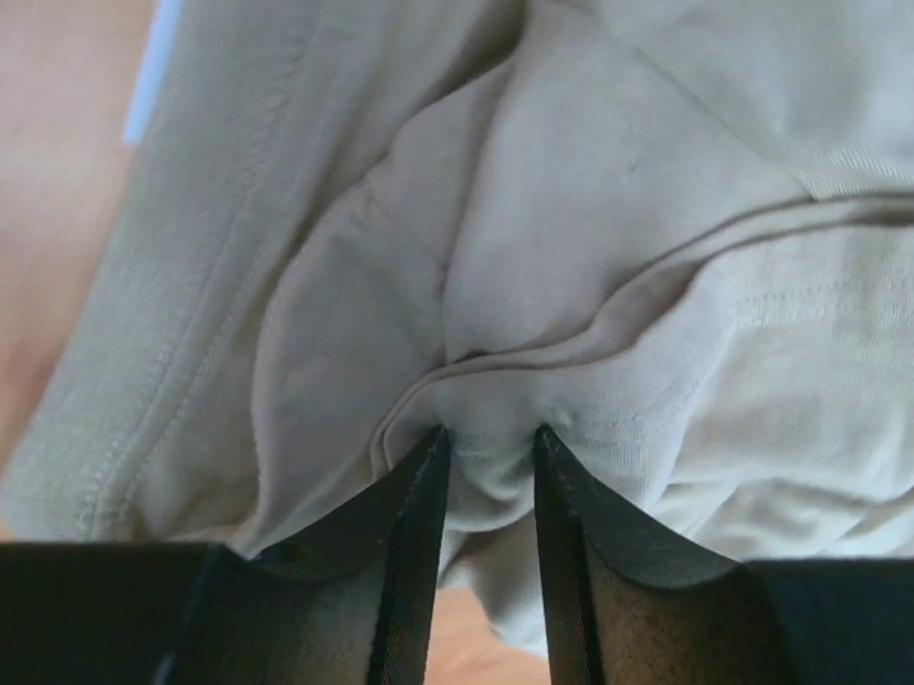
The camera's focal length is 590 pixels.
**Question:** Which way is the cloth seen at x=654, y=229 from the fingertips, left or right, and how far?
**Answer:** Roughly 3.9 cm right.

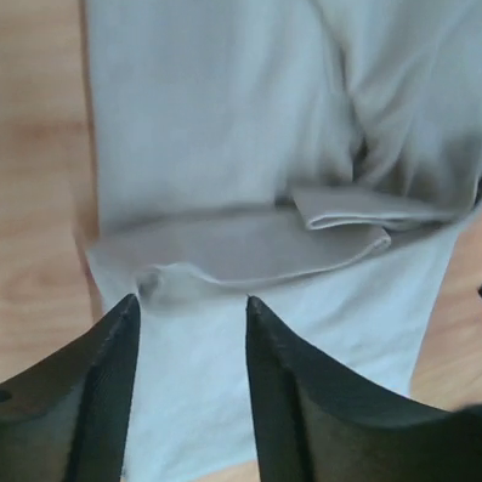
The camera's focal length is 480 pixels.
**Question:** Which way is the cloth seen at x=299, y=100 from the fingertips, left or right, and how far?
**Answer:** Roughly 4.9 cm right.

